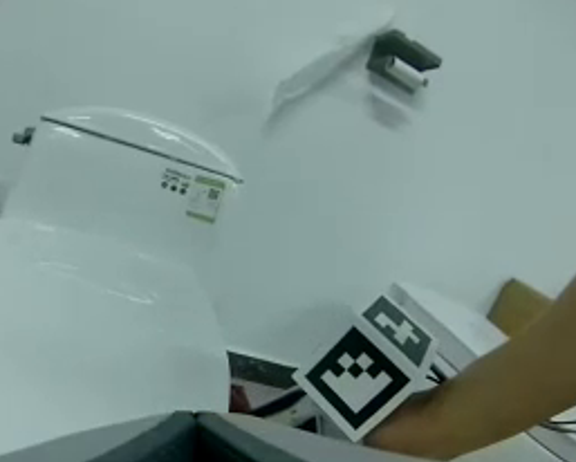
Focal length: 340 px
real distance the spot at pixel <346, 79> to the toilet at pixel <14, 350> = 38 inches
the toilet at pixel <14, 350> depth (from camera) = 7 inches
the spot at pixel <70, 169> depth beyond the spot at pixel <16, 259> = 7 inches
